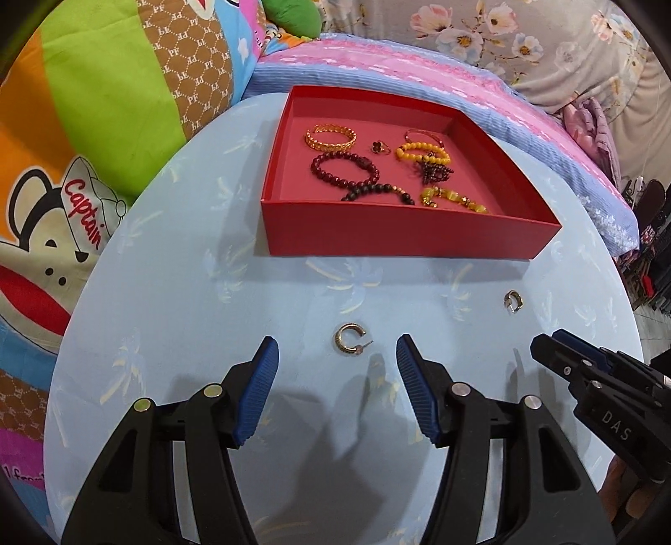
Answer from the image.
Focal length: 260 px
distance camera to the round table located at [167, 293]: 14.7 cm
shallower of point [427, 126] and the red tray located at [398, 241]: the red tray located at [398, 241]
measured depth of point [490, 146]: 24.3 cm
point [159, 222] distance to camera: 17.8 cm
